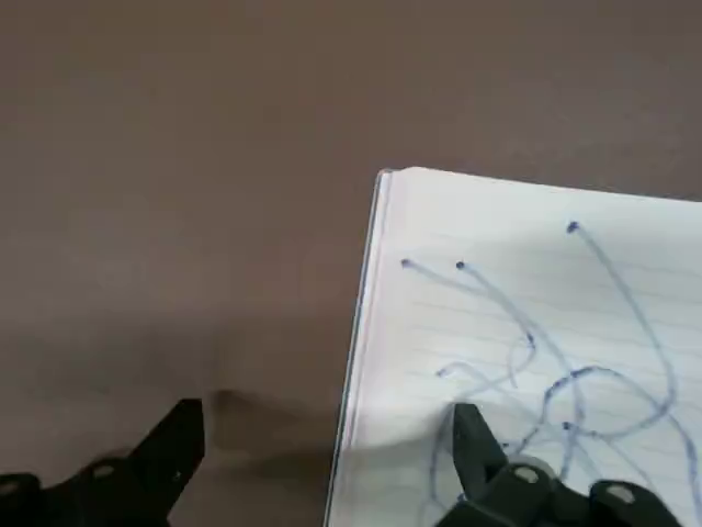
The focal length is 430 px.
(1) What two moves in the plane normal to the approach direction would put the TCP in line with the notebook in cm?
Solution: 7.2 to the right, 4.0 up
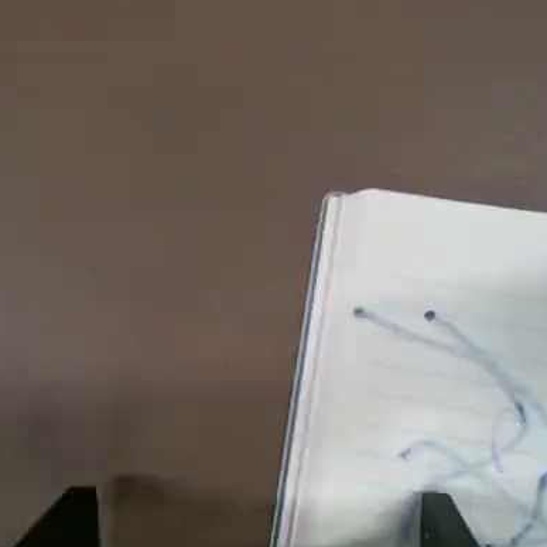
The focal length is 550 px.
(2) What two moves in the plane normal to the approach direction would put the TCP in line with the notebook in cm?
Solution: 7.1 to the right, 4.0 up
